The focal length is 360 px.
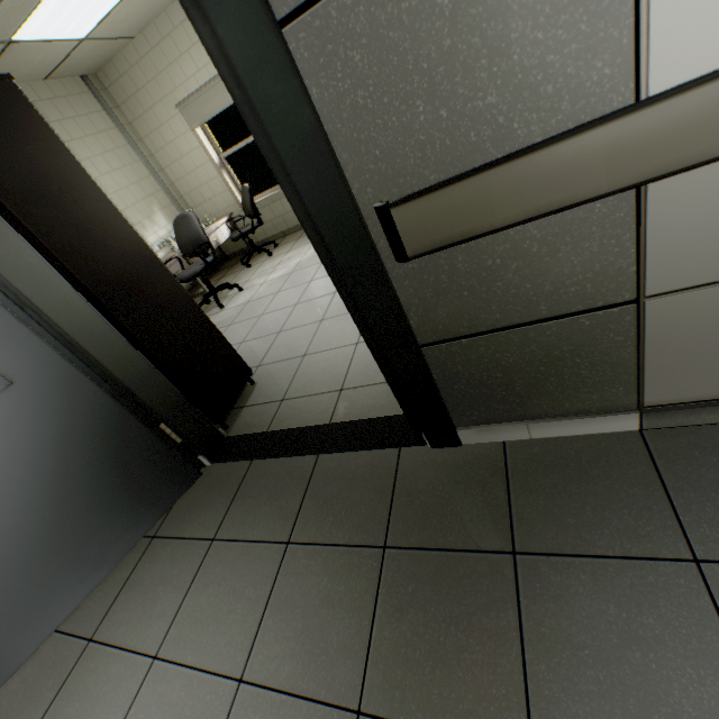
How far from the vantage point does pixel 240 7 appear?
808mm

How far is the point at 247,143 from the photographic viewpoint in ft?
19.3

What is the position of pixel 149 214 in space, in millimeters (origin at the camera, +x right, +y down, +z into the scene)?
(-3474, -2412, 5961)

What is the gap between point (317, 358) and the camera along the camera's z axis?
2863mm

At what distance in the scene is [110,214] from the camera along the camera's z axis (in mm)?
2145

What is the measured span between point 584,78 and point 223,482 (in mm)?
2408

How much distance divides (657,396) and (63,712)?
2747 mm

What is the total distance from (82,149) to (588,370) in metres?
6.89

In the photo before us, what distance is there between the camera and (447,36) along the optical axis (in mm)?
790

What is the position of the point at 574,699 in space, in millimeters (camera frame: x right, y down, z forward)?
(573, 905, 957)

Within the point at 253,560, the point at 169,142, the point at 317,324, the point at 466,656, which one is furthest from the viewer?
the point at 169,142

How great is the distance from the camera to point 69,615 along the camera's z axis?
191cm

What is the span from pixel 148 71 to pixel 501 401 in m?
7.06

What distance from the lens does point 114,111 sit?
5727mm

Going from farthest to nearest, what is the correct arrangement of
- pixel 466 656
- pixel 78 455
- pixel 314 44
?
pixel 78 455 > pixel 466 656 > pixel 314 44

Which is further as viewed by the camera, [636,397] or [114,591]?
[114,591]

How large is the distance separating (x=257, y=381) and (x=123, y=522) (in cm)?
132

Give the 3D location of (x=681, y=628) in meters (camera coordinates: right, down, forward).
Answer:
(0.87, 0.73, 0.97)

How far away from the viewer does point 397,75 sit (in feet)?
2.80

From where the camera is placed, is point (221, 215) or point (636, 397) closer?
point (636, 397)

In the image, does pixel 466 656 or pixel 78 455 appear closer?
pixel 466 656

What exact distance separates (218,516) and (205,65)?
6.21 metres

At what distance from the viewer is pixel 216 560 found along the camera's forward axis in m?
1.81
